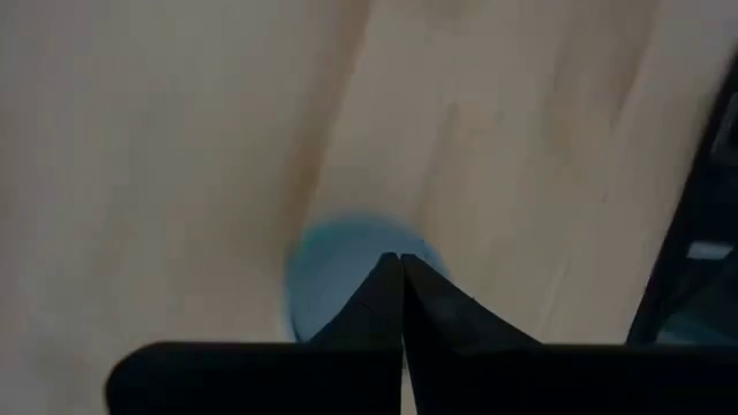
(1) Tell me how much more distant pixel <527, 37> is than pixel <67, 187>. [meters] Just the number.
Solution: 0.034
(2) Distance between pixel <144, 208> and pixel <504, 137> please
[meters] Just the number.
Solution: 0.161
(3) camera distance: pixel <504, 137> less than pixel <104, 227>?
Solution: no
(4) I want to know how far pixel <375, 76> is from the camera. [meters] Just the number.
Solution: 0.160
